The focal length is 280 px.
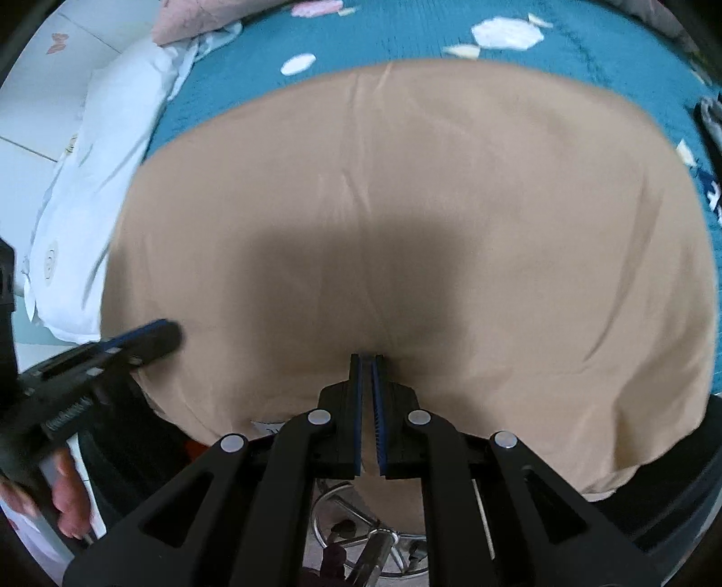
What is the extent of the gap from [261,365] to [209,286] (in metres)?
0.06

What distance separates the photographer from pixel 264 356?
0.14 m

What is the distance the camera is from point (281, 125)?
16.0cm

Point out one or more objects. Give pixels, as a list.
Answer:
- white pillow [104, 149]

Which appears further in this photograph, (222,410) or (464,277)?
(222,410)

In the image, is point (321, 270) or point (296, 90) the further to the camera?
point (296, 90)

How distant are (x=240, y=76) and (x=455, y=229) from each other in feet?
1.14

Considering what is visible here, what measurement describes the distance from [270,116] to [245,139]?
25 millimetres

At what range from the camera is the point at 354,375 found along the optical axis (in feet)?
0.34

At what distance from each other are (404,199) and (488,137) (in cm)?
6.4

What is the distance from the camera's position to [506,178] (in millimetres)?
119

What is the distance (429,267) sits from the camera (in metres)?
0.12

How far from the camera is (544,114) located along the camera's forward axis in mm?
113

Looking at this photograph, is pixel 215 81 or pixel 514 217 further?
pixel 215 81

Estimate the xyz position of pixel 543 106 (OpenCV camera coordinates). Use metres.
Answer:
(0.112, -0.116, 0.113)

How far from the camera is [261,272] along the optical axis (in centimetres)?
14.3

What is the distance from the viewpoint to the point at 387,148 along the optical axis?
13.6cm

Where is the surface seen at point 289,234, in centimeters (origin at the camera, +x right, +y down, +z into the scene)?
(-3.8, -3.2, 14.1)
